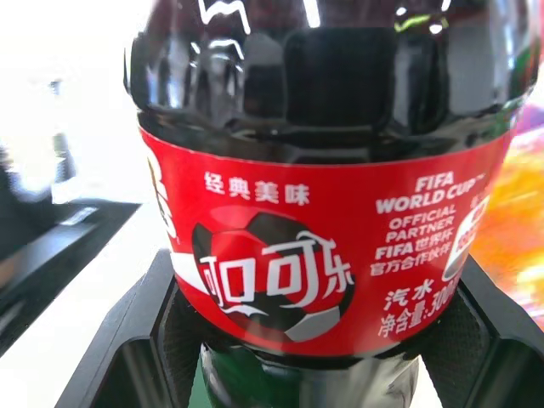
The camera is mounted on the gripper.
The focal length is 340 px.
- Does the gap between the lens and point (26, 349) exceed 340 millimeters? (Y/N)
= N.
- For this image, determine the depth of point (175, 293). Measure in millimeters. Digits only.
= 67
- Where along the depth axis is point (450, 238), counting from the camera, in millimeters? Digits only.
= 54
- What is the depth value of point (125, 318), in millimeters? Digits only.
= 62
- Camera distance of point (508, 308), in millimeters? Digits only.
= 61
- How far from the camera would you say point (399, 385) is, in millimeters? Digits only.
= 71
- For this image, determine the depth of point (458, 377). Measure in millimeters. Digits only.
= 64
